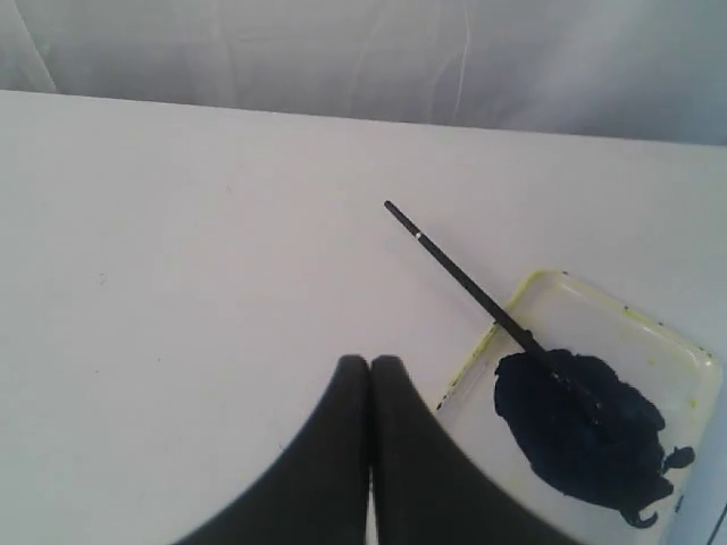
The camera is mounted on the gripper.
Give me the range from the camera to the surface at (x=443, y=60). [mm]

745 millimeters

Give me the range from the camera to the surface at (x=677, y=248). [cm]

62.7 centimeters

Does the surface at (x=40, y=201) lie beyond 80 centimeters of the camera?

No

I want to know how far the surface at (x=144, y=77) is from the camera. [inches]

30.9 inches

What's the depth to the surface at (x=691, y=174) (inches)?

28.2 inches

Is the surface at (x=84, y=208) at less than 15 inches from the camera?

No

